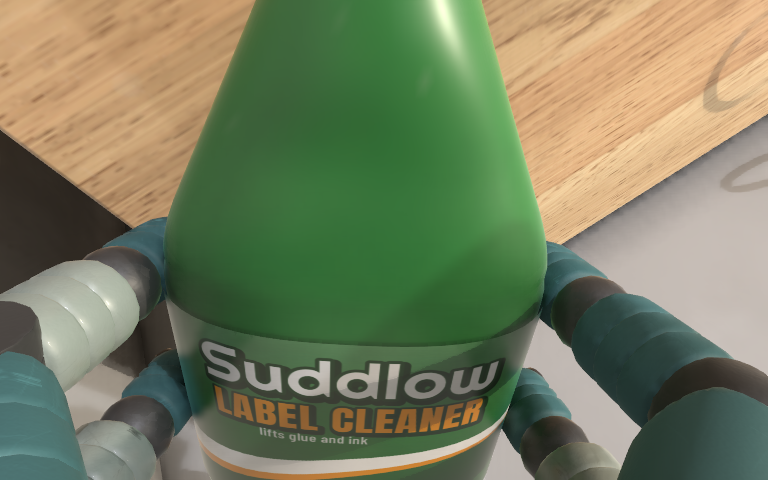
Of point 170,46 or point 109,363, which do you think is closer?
point 170,46

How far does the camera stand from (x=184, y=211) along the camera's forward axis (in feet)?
0.288

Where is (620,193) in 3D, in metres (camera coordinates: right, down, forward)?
(0.208, -0.041, 0.432)

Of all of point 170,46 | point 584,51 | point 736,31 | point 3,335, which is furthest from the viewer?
point 736,31

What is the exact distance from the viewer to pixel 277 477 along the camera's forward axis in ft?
0.378

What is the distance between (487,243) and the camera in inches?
3.35

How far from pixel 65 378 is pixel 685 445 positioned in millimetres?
86

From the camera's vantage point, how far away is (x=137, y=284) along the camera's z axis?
93 millimetres

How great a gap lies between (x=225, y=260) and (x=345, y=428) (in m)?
0.045

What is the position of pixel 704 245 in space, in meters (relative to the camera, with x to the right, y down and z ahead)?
(0.276, 0.005, 0.423)

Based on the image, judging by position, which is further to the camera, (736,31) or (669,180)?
(669,180)

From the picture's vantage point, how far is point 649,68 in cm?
33.2

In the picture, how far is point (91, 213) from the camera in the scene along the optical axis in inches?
25.32

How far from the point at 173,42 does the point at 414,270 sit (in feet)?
0.538

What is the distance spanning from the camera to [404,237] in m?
0.082

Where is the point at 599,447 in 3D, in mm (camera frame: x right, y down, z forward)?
(47, 45, 107)

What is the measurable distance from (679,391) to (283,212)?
6.6 centimetres

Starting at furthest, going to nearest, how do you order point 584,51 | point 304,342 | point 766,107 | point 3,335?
1. point 766,107
2. point 584,51
3. point 304,342
4. point 3,335

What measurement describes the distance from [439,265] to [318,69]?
3.7 centimetres

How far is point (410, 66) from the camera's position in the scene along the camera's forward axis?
7.0cm

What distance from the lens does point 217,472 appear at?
12.4 cm

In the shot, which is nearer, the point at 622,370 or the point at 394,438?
the point at 622,370

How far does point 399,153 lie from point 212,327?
1.89 inches
